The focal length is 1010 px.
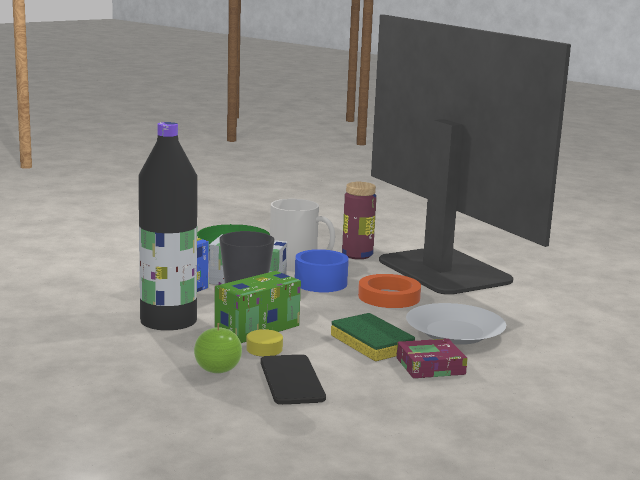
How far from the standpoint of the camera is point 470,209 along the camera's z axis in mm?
1770

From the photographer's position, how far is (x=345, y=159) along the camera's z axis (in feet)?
9.058

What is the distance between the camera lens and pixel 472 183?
1.757 meters

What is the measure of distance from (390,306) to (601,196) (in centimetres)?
100.8

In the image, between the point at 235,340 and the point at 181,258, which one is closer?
the point at 235,340

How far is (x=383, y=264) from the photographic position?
6.201 feet

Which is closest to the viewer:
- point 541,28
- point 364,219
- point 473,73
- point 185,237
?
point 185,237

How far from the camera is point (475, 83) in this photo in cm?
171.9

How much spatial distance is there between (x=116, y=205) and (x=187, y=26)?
4.147 meters

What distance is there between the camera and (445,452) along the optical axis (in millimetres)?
1208

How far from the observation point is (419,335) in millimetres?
1560

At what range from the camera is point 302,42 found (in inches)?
218.83

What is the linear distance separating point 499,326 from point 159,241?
1.766 ft

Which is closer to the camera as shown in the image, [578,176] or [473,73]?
[473,73]

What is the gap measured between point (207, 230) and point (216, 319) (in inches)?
16.25

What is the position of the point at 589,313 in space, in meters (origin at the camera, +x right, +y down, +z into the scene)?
(0.450, 0.123, 1.683)

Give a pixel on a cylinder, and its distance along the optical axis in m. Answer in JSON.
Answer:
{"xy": [264, 342], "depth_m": 1.454}

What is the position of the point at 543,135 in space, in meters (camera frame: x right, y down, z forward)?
(0.352, -0.165, 1.588)

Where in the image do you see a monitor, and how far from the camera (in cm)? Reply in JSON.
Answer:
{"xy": [467, 138], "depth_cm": 175.5}
